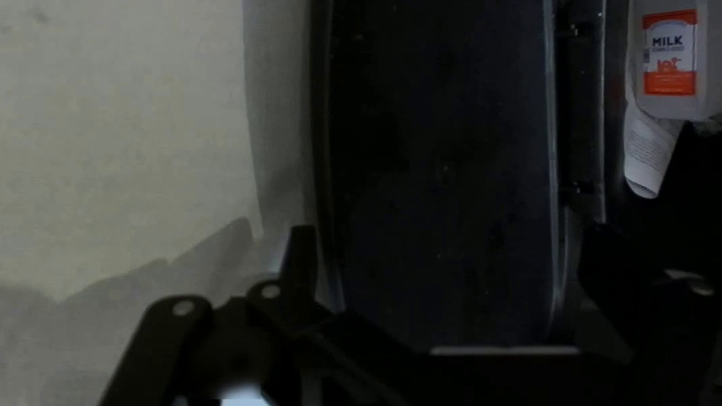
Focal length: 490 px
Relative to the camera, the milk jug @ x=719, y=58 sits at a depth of sixty centimetres.
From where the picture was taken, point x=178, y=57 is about fourteen centimetres away.
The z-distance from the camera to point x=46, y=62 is eleven centimetres.
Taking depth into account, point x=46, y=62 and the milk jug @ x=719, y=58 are seventy-one centimetres apart.
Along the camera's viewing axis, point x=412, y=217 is twenty-eight centimetres out.
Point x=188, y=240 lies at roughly fifteen centimetres from the camera.
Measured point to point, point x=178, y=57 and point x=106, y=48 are two centimetres apart.
